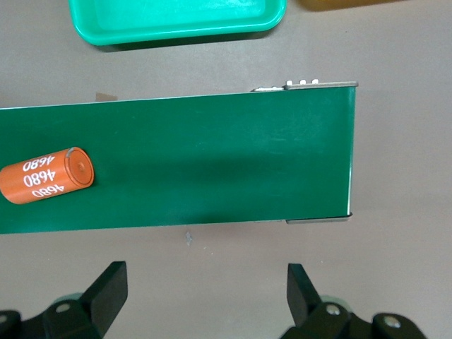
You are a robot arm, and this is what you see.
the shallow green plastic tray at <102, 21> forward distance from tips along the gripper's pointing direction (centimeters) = 20.8
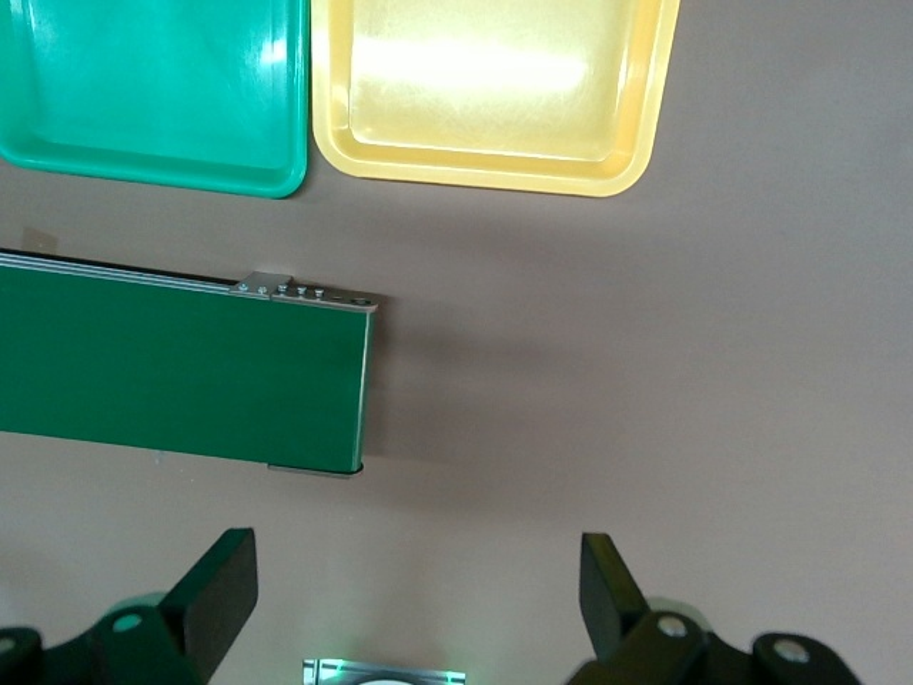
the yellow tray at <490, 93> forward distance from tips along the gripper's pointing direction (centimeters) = 30.5
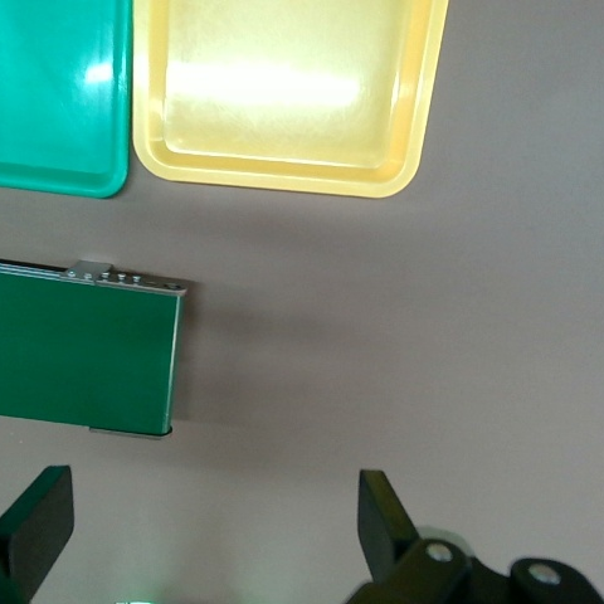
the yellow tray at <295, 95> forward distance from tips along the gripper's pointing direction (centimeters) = 32.0
